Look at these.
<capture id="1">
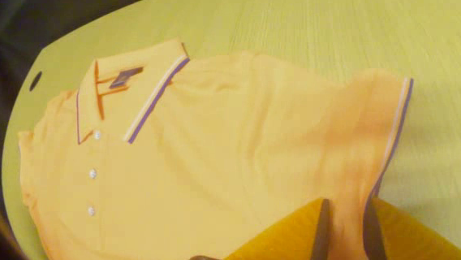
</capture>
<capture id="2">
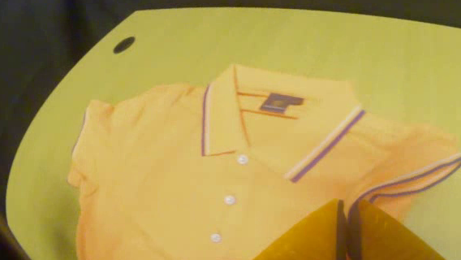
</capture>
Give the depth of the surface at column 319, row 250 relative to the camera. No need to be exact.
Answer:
94 mm
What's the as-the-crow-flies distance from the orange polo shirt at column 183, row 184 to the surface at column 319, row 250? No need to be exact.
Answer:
163 mm
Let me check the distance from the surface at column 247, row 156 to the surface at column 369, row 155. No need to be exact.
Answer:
111 mm
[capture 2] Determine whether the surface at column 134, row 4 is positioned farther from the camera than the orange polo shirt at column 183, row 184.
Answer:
yep
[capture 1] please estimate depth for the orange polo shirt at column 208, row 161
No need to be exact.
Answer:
190 mm
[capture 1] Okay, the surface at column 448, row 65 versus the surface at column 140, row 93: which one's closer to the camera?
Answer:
the surface at column 448, row 65
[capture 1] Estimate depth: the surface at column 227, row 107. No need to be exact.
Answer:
210 mm
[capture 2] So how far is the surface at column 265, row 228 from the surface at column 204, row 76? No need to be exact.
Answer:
233 mm
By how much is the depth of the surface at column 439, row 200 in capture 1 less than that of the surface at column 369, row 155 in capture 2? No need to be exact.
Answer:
97 mm
